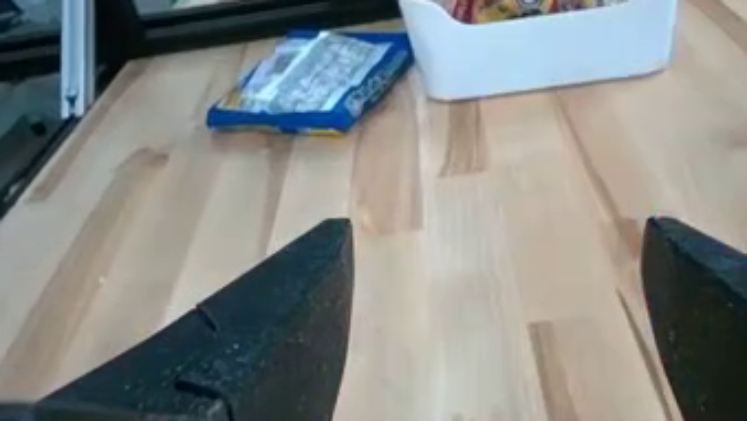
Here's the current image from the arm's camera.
**Question:** To grab the white bin at 607,42, should the gripper move toward the left or right side of the image?
(A) right
(B) left
**Answer:** (A)

**Question:** If you stood in front of the camera facing into its lens, which hand would be on the side of the white bin at 607,42: right or left?
(A) right
(B) left
**Answer:** (B)

**Question:** Would it be wrong to say the gripper is to the right of the blue packet at 331,71 in the wrist camera image?
(A) no
(B) yes
**Answer:** (A)

